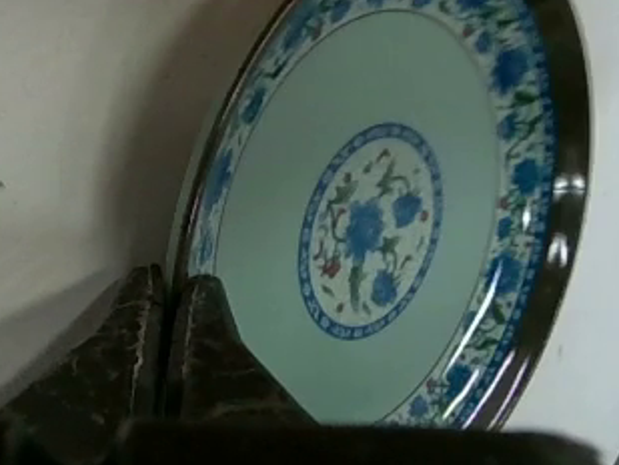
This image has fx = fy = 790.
Input: Is the plate at [383, 219] more than 9 centimeters from where the picture was taken?
A. No
B. Yes
Output: B
Input: From this vantage point, how far off is the point at [125, 347]?
A. 10.2 centimeters
B. 15.7 centimeters
Output: A
Input: Please give distance of the point at [361, 93] from the point at [591, 247].
A. 18.9 centimeters
B. 11.1 centimeters
Output: A
Input: I want to know how far the point at [187, 405] is from the camera.
A. 8.4 centimeters
B. 5.8 centimeters
Output: A
Input: I'd like to know which is nearer the camera: the point at [9, 339] or the point at [361, 93].
A. the point at [9, 339]
B. the point at [361, 93]
Output: A
Input: Report the depth value at the point at [591, 247].
A. 3.6 centimeters
B. 16.1 centimeters
C. 7.6 centimeters
D. 33.9 centimeters
Output: D
